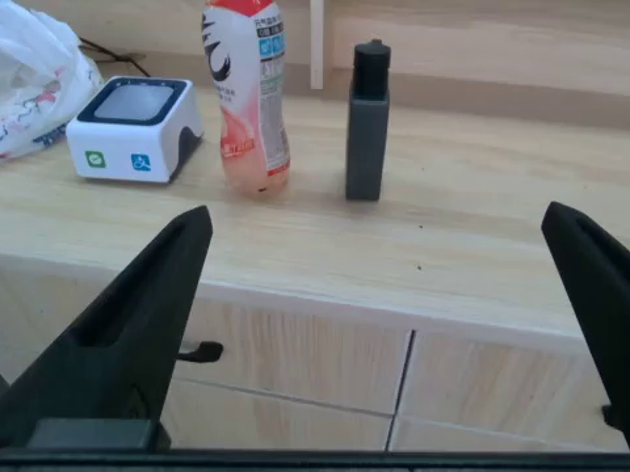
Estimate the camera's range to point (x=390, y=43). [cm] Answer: Approximately 66.0 cm.
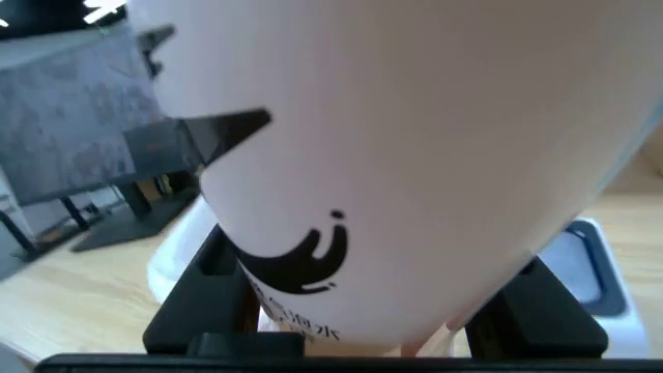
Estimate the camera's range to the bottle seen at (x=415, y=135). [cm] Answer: Approximately 4.3 cm.
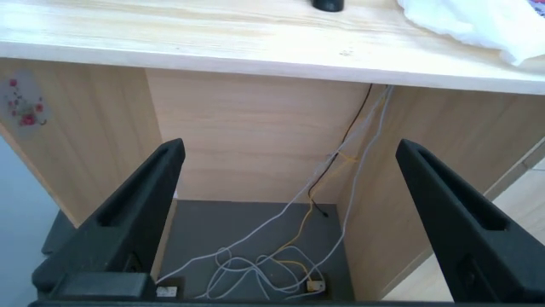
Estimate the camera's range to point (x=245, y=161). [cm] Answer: Approximately 108.5 cm.
